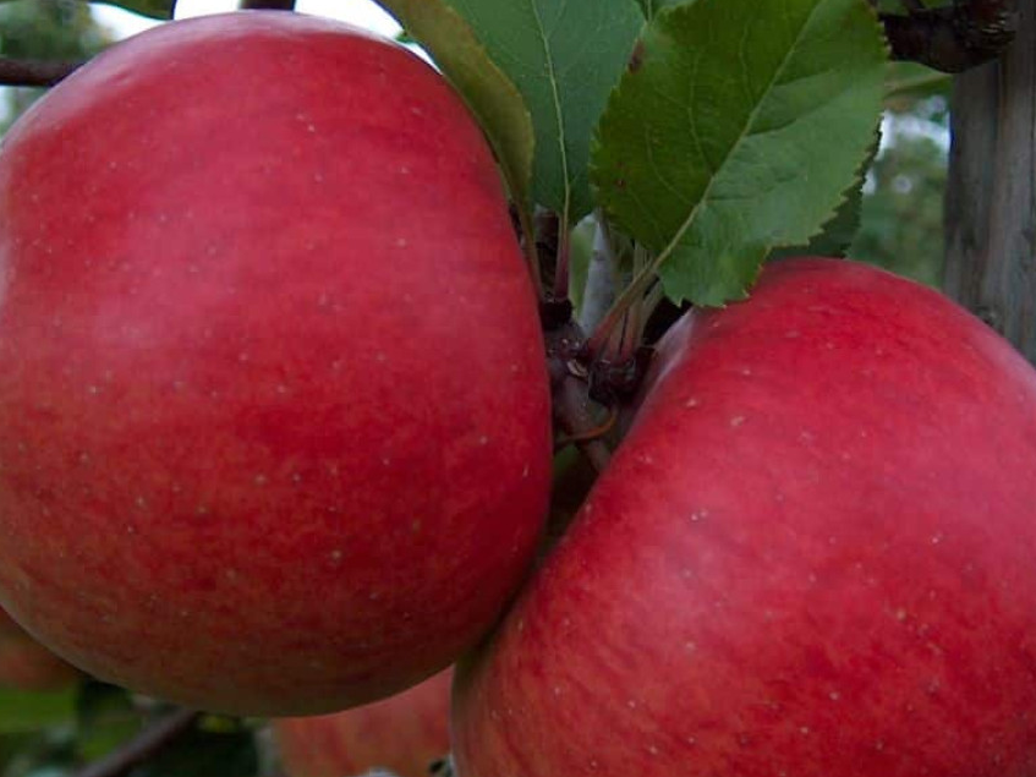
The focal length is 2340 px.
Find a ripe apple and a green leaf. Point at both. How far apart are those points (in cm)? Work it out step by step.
Ripe apple: pixel (250, 368), depth ≈ 26.5 cm
Green leaf: pixel (743, 121), depth ≈ 28.5 cm
Offset across the image ≈ 6.5 cm
Depth offset = 28.5 - 26.5 = 2.0 cm
Straight-line distance = √(offset across the image² + depth offset²) = √(6.5² + 2.0²) = 6.8 cm
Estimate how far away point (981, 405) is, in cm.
28.2
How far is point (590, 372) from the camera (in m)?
0.31
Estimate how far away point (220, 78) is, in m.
0.28
